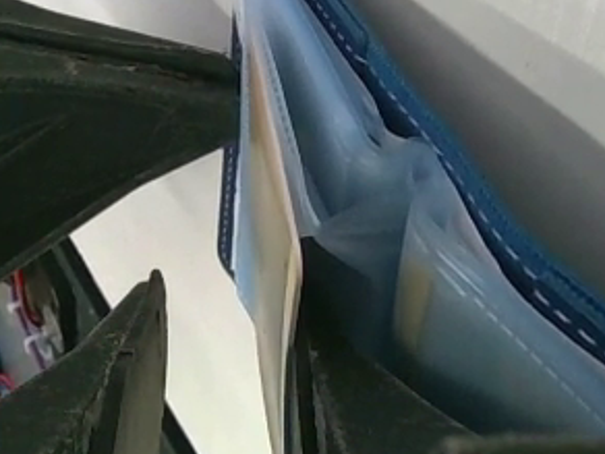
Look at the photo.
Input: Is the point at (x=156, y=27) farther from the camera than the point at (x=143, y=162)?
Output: Yes.
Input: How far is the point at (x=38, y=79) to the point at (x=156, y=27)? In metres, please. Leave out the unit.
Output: 0.075
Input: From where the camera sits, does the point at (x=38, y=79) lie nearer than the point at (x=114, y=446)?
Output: No.
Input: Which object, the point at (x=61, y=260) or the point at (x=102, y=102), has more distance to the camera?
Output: point at (x=61, y=260)
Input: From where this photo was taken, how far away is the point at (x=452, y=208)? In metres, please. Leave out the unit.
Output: 0.111
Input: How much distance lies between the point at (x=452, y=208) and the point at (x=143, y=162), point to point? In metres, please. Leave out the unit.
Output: 0.081
